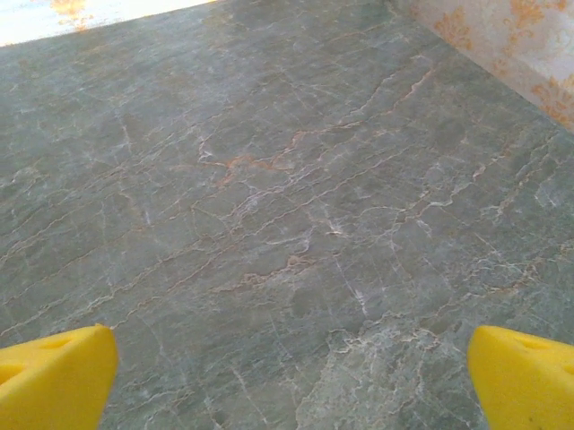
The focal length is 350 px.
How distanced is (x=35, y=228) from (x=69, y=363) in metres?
0.162

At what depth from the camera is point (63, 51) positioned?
341 millimetres

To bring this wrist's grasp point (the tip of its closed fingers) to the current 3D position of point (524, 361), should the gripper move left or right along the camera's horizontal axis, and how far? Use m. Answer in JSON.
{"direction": "right", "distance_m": 0.049}

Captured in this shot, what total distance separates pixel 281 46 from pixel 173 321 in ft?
0.844

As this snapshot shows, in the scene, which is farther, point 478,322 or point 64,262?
point 64,262

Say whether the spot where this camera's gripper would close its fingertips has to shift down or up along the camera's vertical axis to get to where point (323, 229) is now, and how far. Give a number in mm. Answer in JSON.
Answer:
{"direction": "up", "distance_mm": 26}

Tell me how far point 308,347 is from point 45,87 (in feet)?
1.027

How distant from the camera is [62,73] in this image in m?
0.312

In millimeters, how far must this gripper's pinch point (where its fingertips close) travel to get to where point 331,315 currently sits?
67

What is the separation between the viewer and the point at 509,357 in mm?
78

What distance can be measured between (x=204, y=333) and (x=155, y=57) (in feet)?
0.879

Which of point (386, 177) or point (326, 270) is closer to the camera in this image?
point (326, 270)

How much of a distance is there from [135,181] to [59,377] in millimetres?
164

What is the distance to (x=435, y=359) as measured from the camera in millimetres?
142

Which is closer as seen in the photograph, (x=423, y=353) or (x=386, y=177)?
(x=423, y=353)

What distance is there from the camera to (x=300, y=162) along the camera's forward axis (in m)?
0.219

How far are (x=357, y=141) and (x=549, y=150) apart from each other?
0.116 metres

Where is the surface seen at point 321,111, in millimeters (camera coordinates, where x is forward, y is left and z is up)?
(251, -22, 72)

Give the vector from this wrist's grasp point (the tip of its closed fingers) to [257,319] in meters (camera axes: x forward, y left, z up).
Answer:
(0.065, 0.015, -0.013)

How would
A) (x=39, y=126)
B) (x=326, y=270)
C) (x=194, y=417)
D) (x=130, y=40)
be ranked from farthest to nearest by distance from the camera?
(x=130, y=40) → (x=39, y=126) → (x=326, y=270) → (x=194, y=417)

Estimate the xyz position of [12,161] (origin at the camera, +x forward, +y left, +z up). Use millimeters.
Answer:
(240, 192, 35)

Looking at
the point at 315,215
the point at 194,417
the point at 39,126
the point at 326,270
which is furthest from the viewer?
the point at 39,126

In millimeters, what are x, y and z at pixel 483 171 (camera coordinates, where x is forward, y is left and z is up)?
(205, -113, 24)

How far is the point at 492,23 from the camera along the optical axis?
31.3 centimetres

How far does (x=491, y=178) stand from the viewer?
0.658ft

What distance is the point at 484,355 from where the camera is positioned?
87 millimetres

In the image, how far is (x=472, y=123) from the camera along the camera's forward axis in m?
0.232
